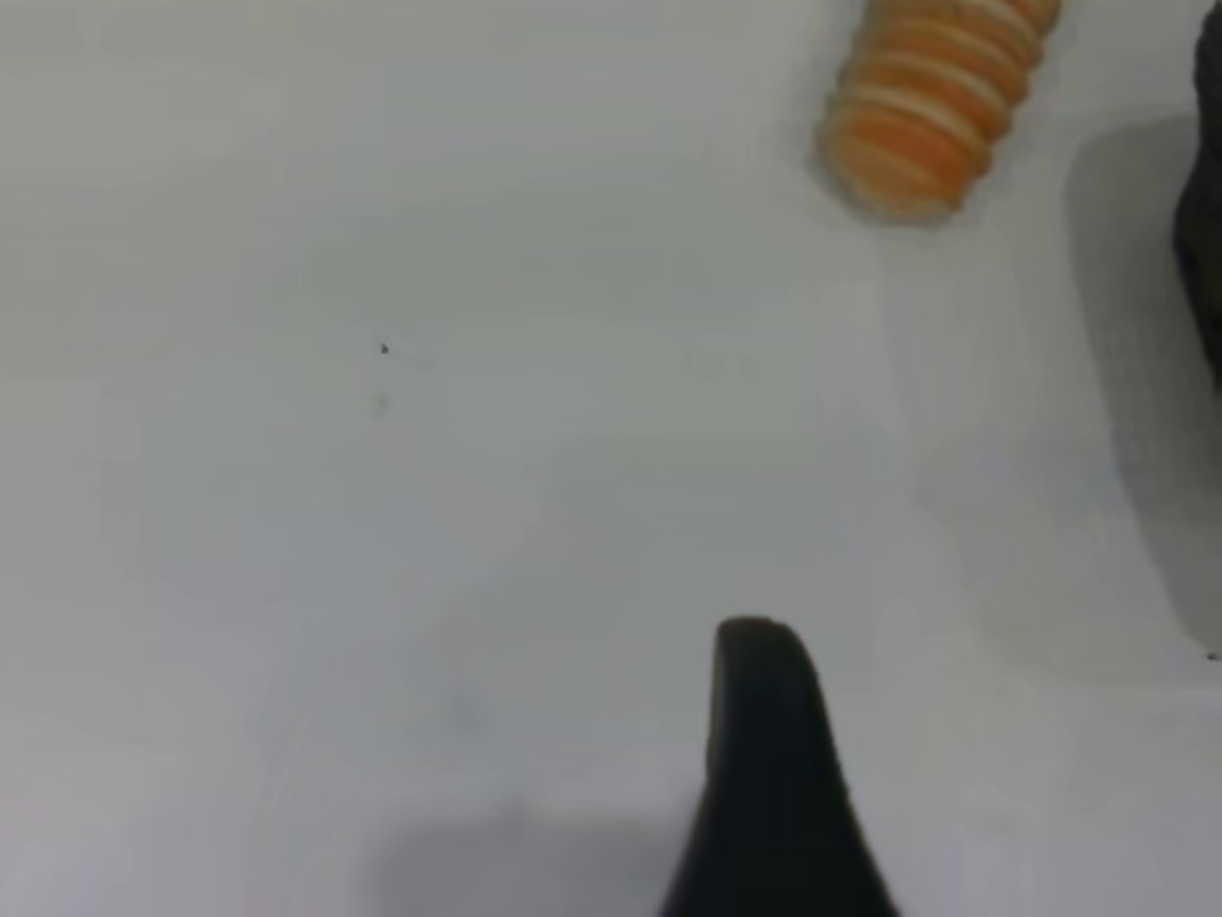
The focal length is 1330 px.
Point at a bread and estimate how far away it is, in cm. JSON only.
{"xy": [950, 46], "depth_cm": 46.3}
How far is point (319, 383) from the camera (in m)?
0.490
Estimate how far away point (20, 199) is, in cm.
52.2
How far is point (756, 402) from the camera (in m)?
0.474
